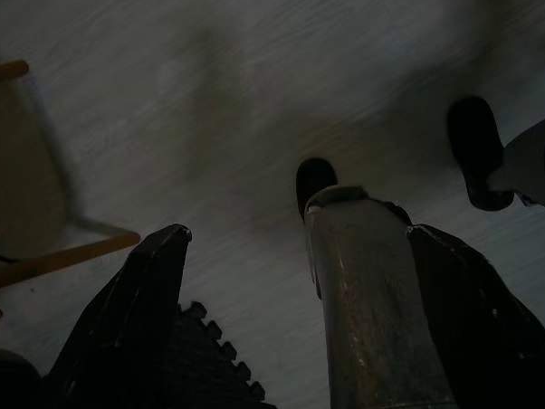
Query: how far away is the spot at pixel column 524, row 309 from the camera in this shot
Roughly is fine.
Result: Approximately 7 cm.
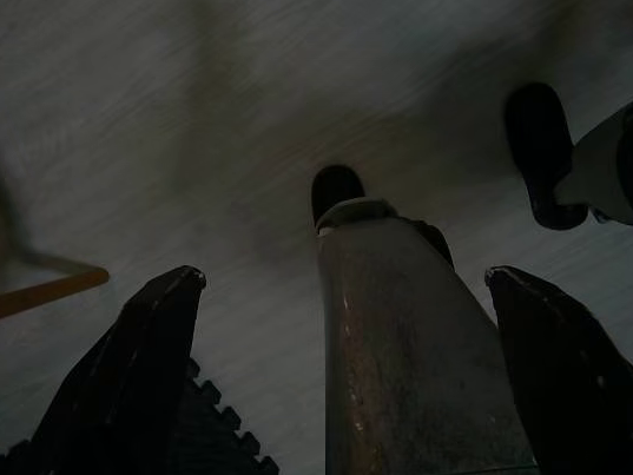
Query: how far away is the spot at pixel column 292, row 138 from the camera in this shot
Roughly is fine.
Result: Approximately 61 cm.
